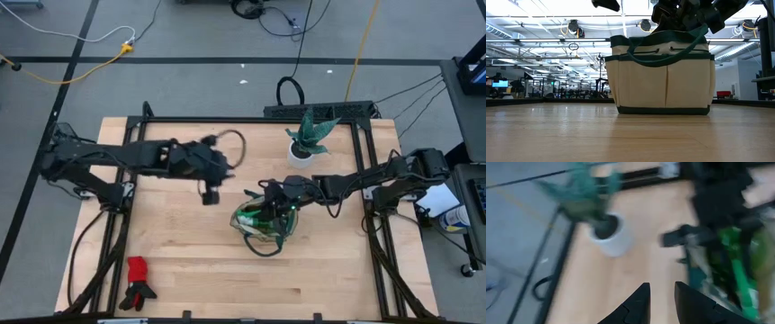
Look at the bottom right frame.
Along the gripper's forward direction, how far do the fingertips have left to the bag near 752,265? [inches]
4.2 in
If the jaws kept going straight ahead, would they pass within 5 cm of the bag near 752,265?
no
